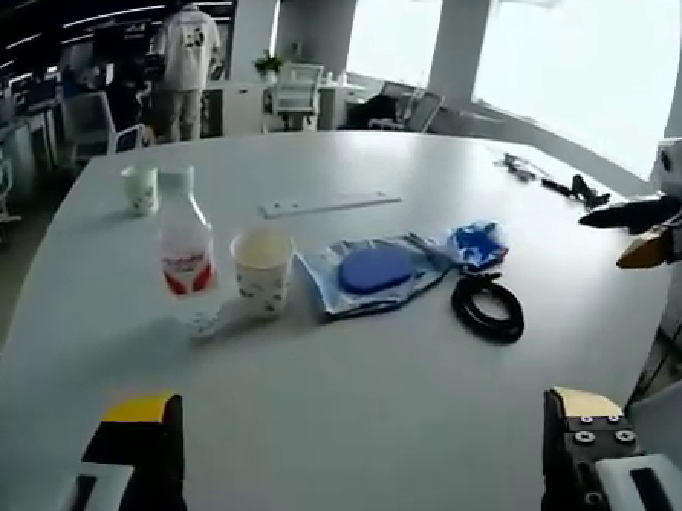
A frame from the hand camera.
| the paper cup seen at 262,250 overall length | 96 millimeters |
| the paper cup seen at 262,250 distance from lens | 347 millimeters |
